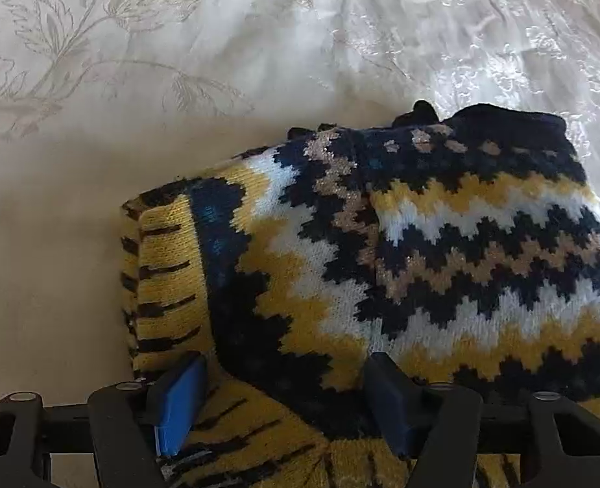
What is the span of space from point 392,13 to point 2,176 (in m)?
0.279

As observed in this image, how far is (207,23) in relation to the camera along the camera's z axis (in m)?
0.247

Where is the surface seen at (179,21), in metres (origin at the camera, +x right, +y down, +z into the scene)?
(-0.065, -0.122, 0.239)

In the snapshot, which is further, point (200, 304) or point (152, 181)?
point (152, 181)

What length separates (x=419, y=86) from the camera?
0.939 feet

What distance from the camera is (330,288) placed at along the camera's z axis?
0.158 meters

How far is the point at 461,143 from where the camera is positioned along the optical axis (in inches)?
8.21

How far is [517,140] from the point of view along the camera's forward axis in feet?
0.701

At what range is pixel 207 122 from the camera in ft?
0.703

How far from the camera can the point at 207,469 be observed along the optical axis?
0.417ft

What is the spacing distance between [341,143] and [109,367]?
0.122 m

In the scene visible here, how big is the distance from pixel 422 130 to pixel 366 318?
0.328 feet

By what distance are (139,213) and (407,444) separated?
0.345ft

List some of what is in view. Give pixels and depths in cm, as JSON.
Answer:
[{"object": "folded zigzag-knit sweater", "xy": [421, 270], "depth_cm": 17.0}, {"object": "embroidered bedspread", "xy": [45, 36], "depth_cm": 20.3}]

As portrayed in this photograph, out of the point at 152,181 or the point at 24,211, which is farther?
the point at 152,181

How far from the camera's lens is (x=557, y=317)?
17.1cm

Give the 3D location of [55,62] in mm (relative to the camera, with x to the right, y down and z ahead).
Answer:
(-116, -88, 199)

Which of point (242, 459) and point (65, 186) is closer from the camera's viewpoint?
point (242, 459)
